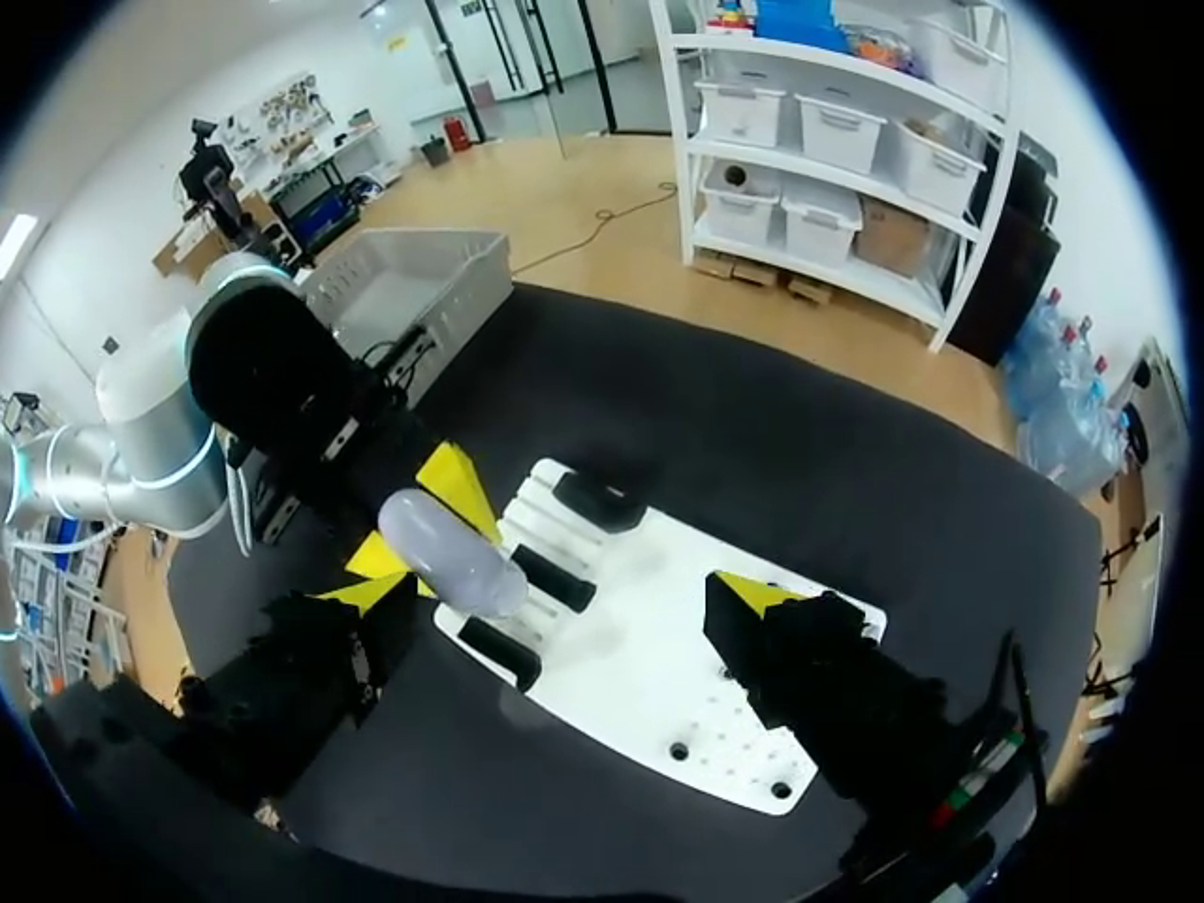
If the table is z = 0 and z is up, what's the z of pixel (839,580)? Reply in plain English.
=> Pixel (839,580) is 0.0 in above the table.
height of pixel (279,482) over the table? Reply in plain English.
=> Measured up from the table, pixel (279,482) is at 6.5 in.
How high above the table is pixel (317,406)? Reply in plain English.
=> Measured up from the table, pixel (317,406) is at 6.7 in.
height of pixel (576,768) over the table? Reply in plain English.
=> Relative to the table, the height of pixel (576,768) is 0.0 in.
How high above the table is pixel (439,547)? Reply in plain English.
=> Pixel (439,547) is 6.7 in above the table.
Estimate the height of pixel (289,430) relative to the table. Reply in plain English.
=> Measured up from the table, pixel (289,430) is at 6.8 in.
